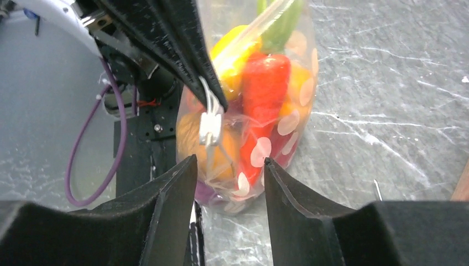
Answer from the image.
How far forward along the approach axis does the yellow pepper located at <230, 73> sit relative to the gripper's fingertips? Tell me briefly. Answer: 6 cm or so.
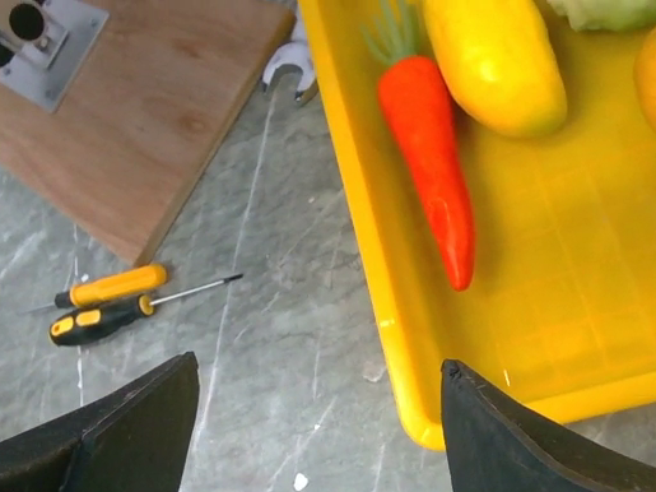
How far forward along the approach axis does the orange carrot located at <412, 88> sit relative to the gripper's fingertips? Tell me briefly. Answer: 21 cm or so.
